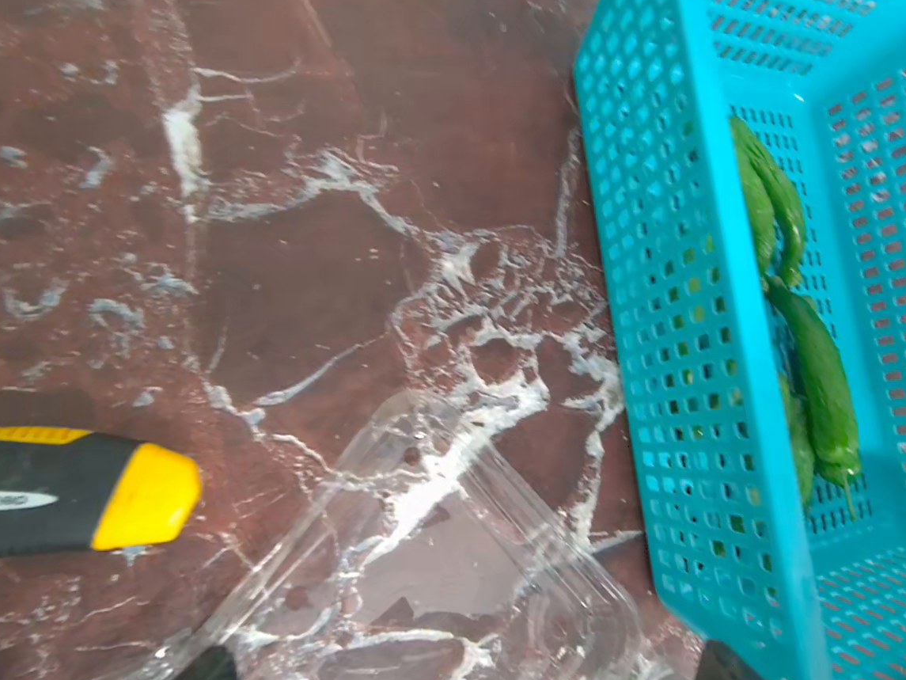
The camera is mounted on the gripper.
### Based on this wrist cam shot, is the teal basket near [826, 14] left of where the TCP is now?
no

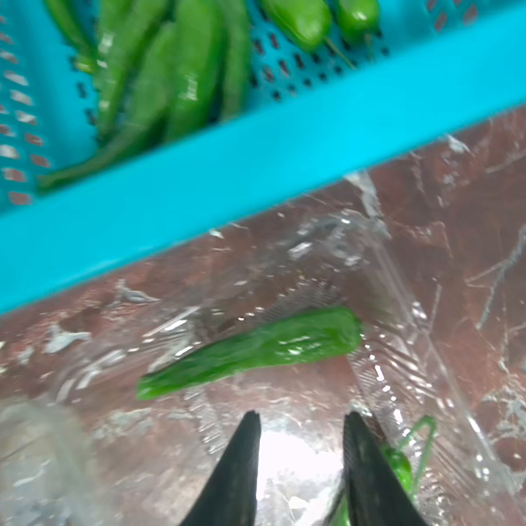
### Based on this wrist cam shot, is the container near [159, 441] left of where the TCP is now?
yes

